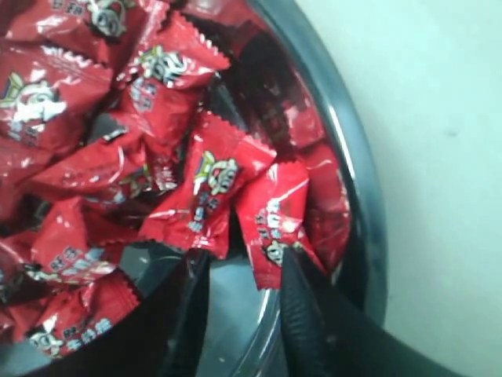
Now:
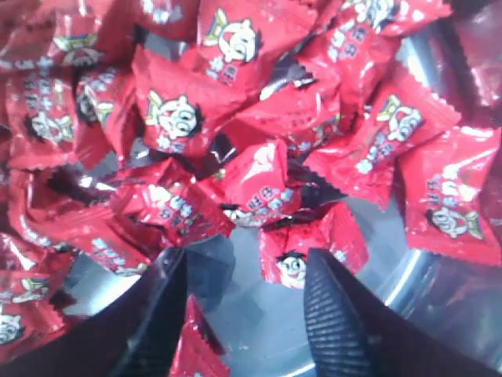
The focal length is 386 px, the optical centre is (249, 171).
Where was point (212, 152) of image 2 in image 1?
[31, 215]
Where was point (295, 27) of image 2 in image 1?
[94, 84]
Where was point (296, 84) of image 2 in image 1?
[106, 139]
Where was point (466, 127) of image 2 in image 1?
[282, 163]
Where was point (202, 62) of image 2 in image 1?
[1, 124]
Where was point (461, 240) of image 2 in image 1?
hidden
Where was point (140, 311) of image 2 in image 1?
on the gripper
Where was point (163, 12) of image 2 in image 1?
out of view
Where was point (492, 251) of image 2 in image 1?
hidden
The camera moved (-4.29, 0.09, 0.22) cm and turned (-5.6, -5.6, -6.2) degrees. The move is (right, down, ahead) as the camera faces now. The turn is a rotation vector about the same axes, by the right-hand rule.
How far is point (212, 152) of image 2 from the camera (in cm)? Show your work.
Same point in image 1: (31, 215)
Lens distortion: small
Without the rotation = (31, 215) rotated by (5.6, 5.6, 6.2) degrees = (78, 155)
Shift in x = 78 − 212 = -134 px
Pixels from centre = 78 − 249 = -171 px
Depth = (focal length × move right − pixels from centre × move ahead) / shift = (386 × (-4.29) − (-171) × 0.22) / (-134) = (-1655.94 − (-37.62)) / (-134) = -1618.32 / (-134) = 12.1 cm
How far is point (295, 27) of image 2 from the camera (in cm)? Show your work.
Same point in image 1: (94, 84)
Lens distortion: small
Without the rotation = (94, 84) rotated by (5.6, 5.6, 6.2) degrees = (145, 33)
Shift in x = 145 − 295 = -150 px
Pixels from centre = 145 − 249 = -104 px
Depth = (focal length × move right − pixels from centre × move ahead) / shift = (386 × (-4.29) − (-104) × 0.22) / (-150) = (-1655.94 − (-22.88)) / (-150) = -1633.06 / (-150) = 10.9 cm
